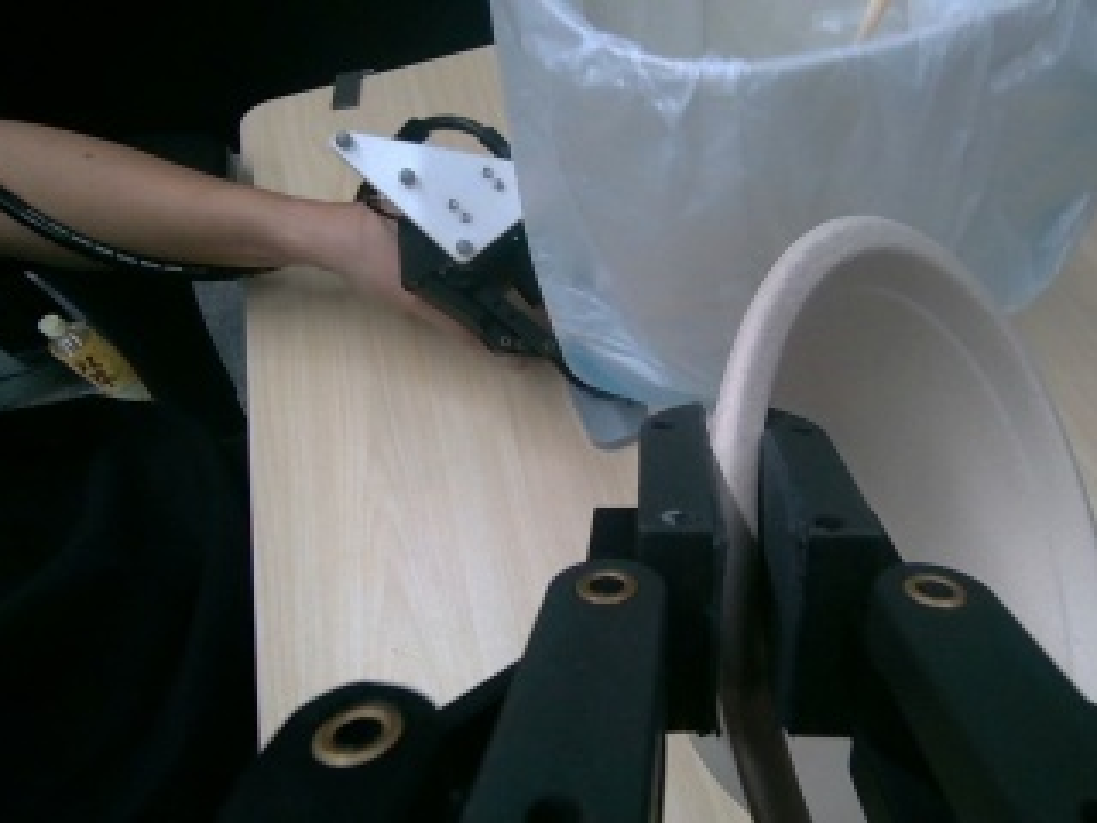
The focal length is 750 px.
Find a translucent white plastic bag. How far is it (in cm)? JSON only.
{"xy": [718, 128], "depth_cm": 19.1}
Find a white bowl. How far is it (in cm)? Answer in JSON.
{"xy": [875, 351], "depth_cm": 18.8}
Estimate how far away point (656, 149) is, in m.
0.200
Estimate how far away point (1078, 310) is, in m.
0.437
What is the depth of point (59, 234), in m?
0.405
